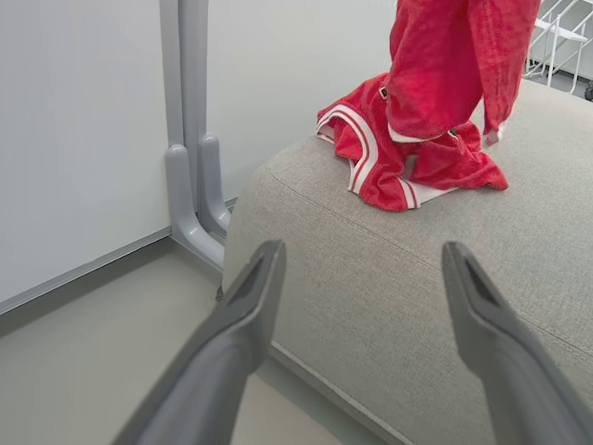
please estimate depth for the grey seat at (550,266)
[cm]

~35.1 cm

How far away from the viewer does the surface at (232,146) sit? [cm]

~81.8 cm

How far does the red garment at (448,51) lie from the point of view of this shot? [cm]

~33.7 cm

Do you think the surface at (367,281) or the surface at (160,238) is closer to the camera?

The surface at (367,281)

